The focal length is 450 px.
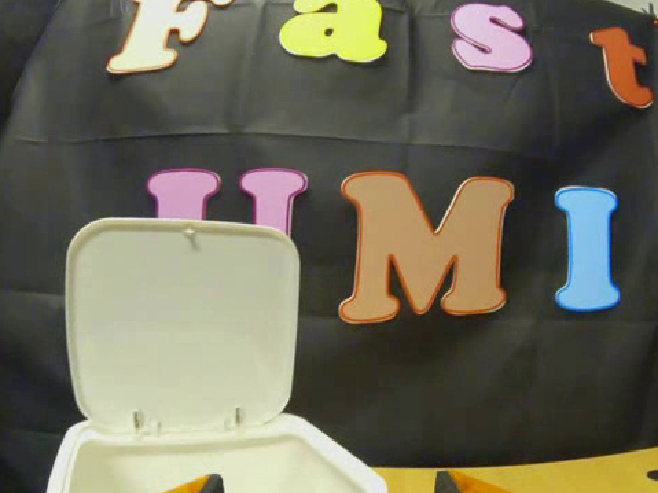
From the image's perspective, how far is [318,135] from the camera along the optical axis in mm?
778

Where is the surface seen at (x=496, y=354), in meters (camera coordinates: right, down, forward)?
(0.320, 0.232, 0.761)

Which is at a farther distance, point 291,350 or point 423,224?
point 423,224

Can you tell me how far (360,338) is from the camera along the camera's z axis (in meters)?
0.753

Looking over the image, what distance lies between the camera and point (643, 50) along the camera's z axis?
0.797 m

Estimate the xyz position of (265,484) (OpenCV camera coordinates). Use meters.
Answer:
(-0.060, 0.249, 0.345)

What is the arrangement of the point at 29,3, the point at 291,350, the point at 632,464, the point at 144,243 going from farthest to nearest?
the point at 29,3 > the point at 632,464 > the point at 291,350 > the point at 144,243

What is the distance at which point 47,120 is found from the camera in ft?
2.488

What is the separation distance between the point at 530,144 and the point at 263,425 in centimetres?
75.1

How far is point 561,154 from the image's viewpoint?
78.0 centimetres

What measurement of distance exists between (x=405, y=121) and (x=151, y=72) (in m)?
0.529

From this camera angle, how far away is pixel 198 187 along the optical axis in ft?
2.477

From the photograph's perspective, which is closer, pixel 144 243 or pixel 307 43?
pixel 144 243

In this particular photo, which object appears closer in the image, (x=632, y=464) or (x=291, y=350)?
(x=291, y=350)

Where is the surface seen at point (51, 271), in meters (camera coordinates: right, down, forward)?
(-0.547, 0.047, 0.733)

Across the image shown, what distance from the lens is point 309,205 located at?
0.759 metres

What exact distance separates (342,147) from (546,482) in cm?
76.7

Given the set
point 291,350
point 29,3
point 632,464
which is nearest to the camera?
point 291,350

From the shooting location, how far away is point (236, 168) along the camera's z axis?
0.764m

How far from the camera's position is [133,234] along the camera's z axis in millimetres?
295

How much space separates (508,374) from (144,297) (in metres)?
0.706

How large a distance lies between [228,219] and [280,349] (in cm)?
45.0

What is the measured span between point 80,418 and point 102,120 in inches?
27.20
